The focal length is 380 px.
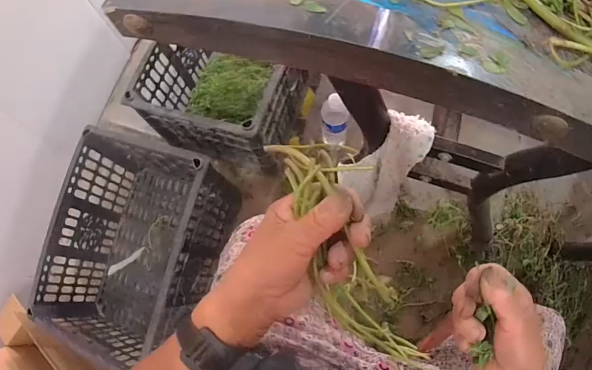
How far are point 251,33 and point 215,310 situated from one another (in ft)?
0.66

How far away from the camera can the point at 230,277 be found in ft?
0.86

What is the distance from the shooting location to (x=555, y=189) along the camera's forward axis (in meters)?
0.92

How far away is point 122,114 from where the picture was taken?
1.11 metres

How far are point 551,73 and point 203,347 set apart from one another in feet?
1.03

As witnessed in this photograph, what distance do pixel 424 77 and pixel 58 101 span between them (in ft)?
3.61

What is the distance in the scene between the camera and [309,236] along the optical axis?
260 millimetres

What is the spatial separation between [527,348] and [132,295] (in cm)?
96.6

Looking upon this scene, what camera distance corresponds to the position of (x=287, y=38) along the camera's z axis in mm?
251

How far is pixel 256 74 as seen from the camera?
1011 millimetres

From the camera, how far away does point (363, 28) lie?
23.6cm

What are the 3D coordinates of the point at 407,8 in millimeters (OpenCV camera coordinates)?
(77, -122, 236)

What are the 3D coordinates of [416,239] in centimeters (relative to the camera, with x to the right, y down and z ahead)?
(29.6, 13.3, 90.0)

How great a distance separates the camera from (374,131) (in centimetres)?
51.1

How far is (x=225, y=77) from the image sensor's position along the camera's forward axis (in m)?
1.02

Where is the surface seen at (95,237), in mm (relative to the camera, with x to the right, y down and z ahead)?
(-530, 139, 899)
